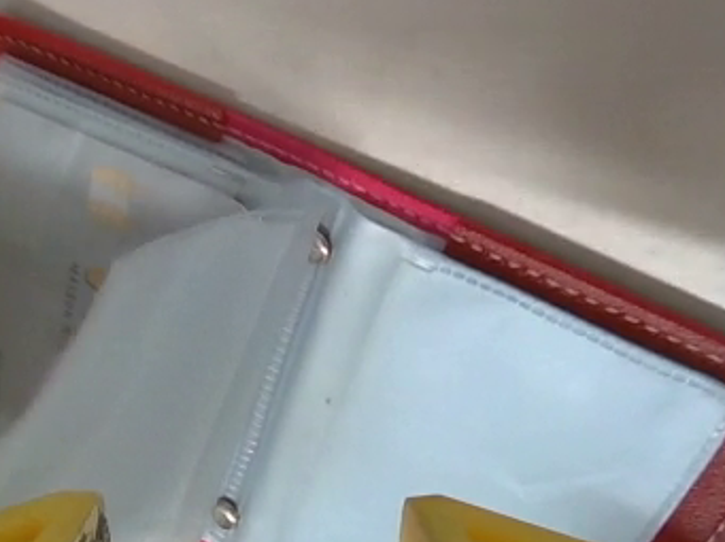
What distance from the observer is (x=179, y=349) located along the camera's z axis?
0.14m

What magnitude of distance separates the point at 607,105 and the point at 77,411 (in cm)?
9.2

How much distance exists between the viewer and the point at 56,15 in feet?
0.48

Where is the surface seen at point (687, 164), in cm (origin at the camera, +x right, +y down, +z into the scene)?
(4.4, -1.5, 12.1)

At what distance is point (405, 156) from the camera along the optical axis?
5.32 inches

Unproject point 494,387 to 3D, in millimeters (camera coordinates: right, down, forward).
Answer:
(21, 19, 140)

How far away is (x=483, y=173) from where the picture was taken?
132 millimetres

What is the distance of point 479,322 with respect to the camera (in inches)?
5.38

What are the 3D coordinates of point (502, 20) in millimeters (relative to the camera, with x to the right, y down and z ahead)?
(20, -36, 121)

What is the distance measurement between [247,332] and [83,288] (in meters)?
0.04

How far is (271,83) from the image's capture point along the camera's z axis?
13.8cm

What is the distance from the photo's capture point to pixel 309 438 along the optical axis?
16.1cm

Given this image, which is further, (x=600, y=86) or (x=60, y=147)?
(x=60, y=147)

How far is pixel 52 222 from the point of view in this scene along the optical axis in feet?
0.51

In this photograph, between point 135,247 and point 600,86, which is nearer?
point 600,86

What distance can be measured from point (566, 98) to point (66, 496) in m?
0.09

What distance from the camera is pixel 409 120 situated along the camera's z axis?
132 mm

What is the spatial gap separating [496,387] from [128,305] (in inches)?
2.43

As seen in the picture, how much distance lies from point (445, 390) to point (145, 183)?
2.47 inches
